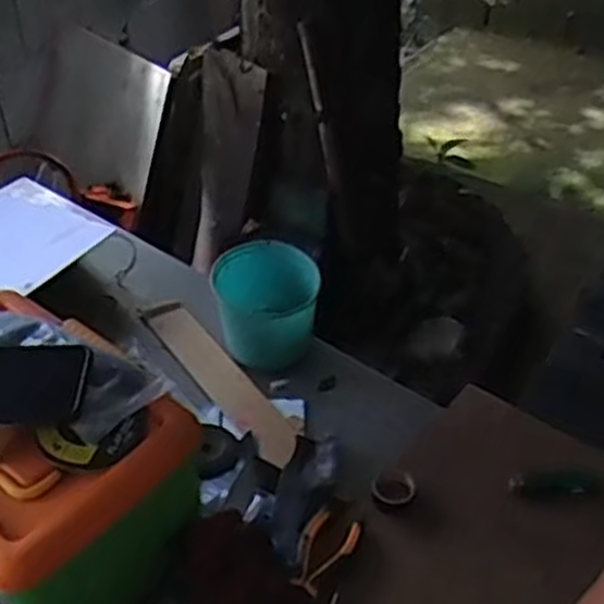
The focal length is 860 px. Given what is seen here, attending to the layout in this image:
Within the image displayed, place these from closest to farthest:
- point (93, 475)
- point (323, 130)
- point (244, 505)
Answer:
point (93, 475) < point (244, 505) < point (323, 130)

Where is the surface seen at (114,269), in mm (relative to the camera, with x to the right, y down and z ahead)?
(-253, -44, 1146)

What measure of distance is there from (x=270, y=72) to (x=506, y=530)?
1.168 m

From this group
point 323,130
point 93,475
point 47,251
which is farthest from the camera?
point 323,130

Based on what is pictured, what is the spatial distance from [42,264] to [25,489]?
44.2cm

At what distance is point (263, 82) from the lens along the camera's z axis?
5.775 ft

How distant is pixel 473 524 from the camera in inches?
33.11

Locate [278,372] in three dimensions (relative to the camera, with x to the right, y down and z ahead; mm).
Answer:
(-29, 83, 1003)

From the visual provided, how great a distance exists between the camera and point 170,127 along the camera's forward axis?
1.825 m

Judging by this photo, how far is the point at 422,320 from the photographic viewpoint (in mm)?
1953

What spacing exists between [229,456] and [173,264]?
34.2 cm

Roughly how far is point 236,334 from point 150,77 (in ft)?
3.331

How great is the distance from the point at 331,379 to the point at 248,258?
0.173 meters

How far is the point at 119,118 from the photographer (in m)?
1.899

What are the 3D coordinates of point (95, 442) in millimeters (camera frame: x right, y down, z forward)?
(-169, 115, 692)

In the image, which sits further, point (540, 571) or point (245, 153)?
point (245, 153)

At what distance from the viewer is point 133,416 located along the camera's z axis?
71.4 cm

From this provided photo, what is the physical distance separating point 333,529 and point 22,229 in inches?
24.13

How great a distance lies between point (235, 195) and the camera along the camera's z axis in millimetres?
1853

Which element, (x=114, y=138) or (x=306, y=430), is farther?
(x=114, y=138)

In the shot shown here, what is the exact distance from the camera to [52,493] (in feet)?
2.192

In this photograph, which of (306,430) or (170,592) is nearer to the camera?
(170,592)

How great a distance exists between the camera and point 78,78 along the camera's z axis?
1986 millimetres
